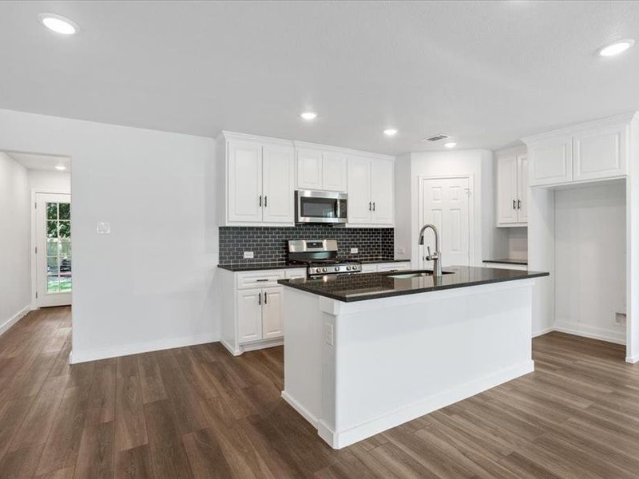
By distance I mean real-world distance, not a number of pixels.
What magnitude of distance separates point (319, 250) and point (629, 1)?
382 cm

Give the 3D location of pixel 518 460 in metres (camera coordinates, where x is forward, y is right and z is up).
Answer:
(2.04, 1.11, -1.23)

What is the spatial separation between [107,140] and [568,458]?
15.3ft

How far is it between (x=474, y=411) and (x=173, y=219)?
3510 mm

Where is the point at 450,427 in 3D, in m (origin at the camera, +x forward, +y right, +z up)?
(2.40, 0.86, -1.23)

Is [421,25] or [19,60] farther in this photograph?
[19,60]

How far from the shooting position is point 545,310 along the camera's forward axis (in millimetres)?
4684

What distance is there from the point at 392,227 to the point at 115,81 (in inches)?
155

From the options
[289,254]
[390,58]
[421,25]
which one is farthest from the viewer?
[289,254]

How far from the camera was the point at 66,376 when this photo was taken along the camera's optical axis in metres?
3.36

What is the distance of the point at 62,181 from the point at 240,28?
20.2 ft

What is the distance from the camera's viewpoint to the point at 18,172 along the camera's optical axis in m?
5.79

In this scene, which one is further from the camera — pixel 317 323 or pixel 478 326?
pixel 478 326

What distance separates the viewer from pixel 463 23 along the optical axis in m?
2.03

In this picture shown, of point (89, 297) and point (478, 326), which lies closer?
point (478, 326)

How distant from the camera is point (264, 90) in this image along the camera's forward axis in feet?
9.73

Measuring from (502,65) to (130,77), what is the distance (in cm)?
265

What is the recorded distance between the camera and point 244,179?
4.24 metres

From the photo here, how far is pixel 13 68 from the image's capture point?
2.58m

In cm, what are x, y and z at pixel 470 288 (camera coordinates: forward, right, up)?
(281, 116, -38)

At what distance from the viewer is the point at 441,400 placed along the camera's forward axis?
267 cm

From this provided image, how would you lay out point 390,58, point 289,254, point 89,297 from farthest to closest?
1. point 289,254
2. point 89,297
3. point 390,58

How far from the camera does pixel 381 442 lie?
2.24 m
